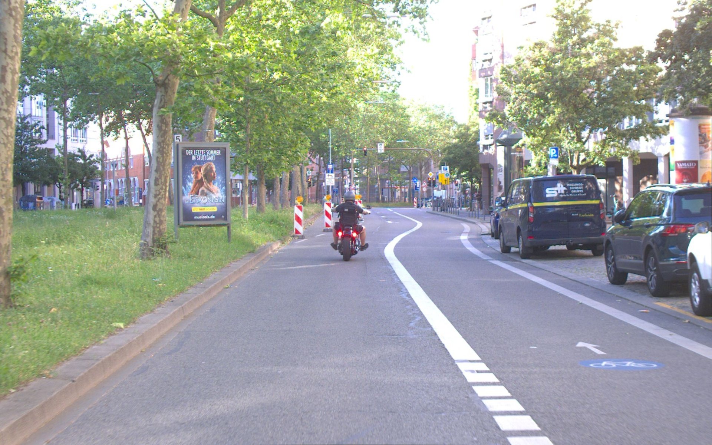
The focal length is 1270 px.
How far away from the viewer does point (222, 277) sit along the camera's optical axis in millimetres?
20449

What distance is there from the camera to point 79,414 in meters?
8.59

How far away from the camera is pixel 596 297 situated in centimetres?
1865

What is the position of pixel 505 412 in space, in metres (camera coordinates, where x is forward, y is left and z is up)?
(8.76, -1.04, -1.33)

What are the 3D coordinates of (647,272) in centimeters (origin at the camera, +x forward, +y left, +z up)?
(1963, -453, -84)

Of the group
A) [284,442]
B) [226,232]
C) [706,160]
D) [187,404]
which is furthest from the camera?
[706,160]

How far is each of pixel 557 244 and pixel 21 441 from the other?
899 inches

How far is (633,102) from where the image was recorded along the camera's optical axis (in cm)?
4681

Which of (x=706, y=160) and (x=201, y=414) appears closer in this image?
(x=201, y=414)

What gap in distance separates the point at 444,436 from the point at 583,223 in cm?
2196

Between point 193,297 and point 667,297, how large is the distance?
6.80 metres

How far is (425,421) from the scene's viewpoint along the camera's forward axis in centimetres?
846

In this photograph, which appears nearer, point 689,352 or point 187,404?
point 187,404

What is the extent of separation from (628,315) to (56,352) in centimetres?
834

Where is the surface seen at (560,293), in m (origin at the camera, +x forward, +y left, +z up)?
(19.62, -3.20, -1.16)

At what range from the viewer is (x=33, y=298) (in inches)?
572

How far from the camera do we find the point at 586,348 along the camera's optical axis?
12.5m

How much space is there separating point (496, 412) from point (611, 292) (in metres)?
11.2

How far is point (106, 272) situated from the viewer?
1878 centimetres

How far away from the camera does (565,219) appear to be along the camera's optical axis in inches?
1152

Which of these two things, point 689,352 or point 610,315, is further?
point 610,315

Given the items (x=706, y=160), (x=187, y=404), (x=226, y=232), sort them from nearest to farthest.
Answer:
(x=187, y=404), (x=226, y=232), (x=706, y=160)

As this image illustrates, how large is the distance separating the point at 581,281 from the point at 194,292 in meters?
7.93
